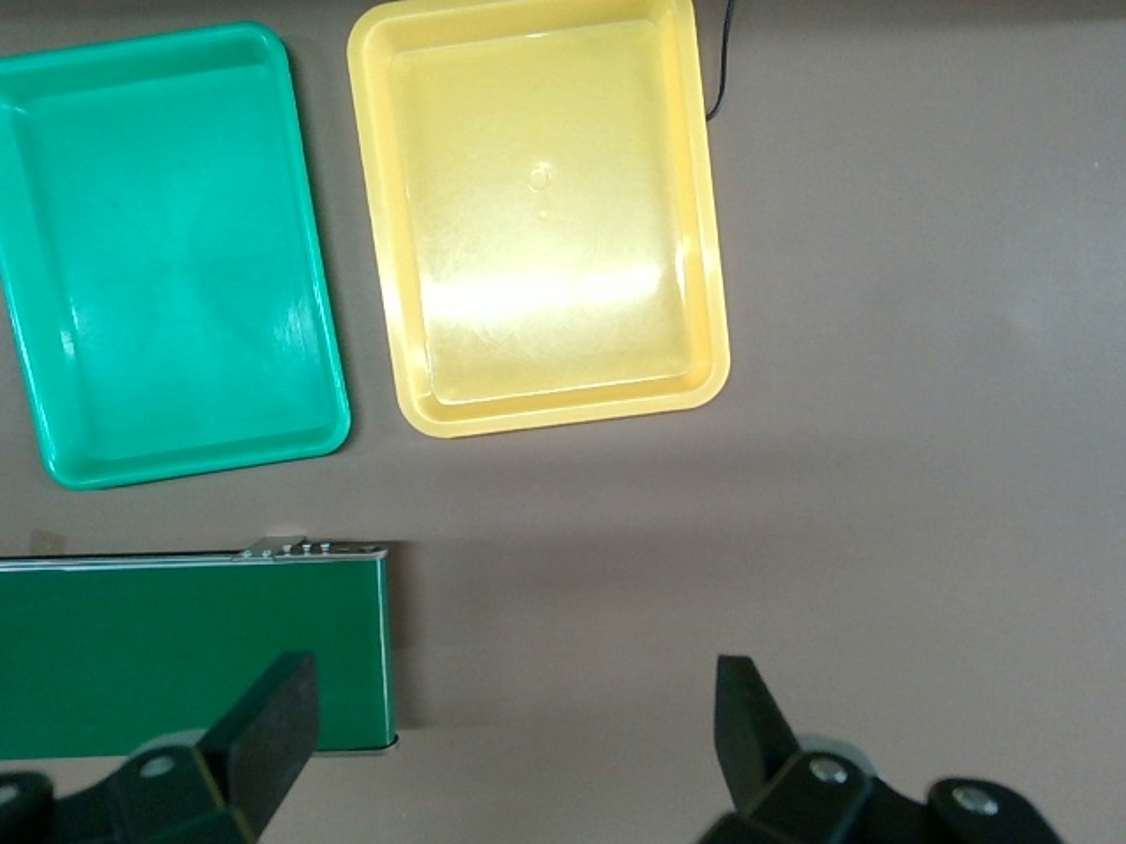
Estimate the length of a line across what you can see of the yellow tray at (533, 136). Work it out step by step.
True size ≈ 26.2 cm
Opposite edges: (374, 224), (711, 187)
Size in pixels = √((711 − 374)² + (224 − 187)²) = 339 px
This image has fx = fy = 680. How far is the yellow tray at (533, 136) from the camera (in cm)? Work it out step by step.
Depth = focal length × true size / size in pixels = 680 × 26.2 / 339 = 52.6 cm
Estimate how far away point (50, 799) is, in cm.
10.5
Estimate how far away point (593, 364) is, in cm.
56.1
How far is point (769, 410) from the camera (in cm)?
56.4
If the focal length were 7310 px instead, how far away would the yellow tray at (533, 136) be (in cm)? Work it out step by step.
Depth = focal length × true size / size in pixels = 7310 × 26.2 / 339 = 565.0 cm
